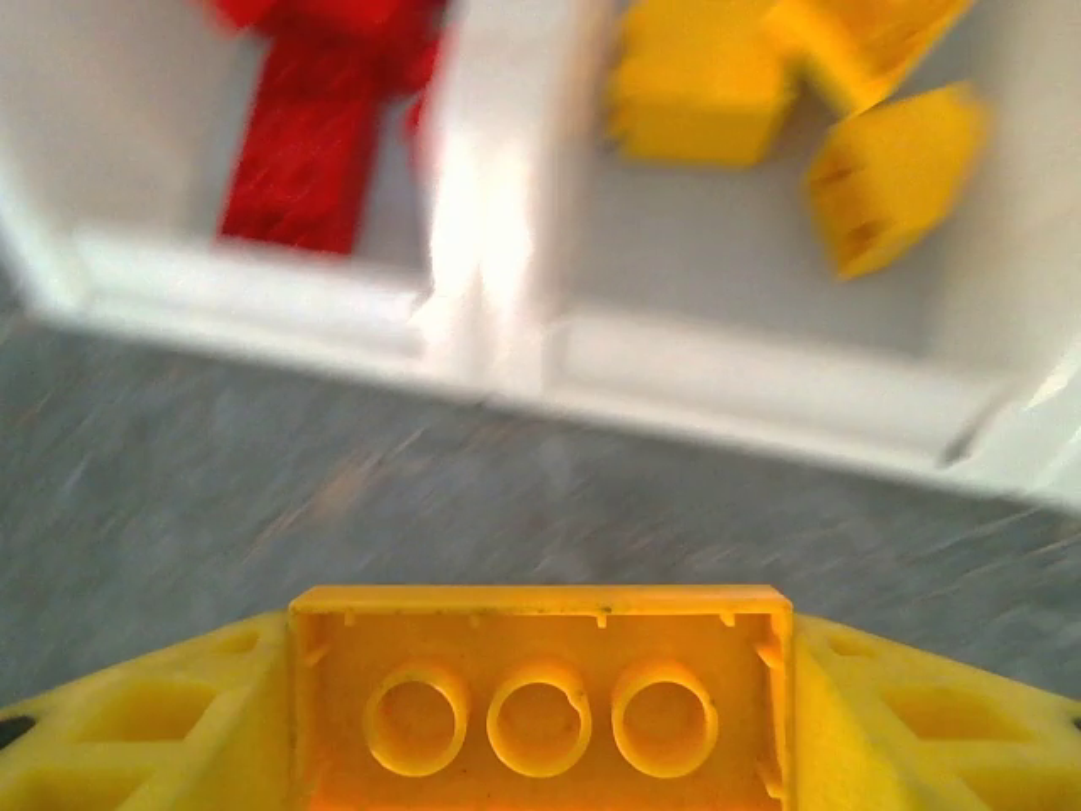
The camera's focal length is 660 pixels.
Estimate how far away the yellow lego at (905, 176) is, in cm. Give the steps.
True span: about 3.2 cm
Endpoints: (880, 108), (927, 233)
Span in pixels = sqrt((927 - 880)^2 + (233 - 108)^2) = 134 px
Distance from the camera = focal length * true span / span in pixels = 660 * 3.2 / 134 = 15.8 cm
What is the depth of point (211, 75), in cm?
20.1
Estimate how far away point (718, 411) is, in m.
0.148
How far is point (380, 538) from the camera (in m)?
0.185
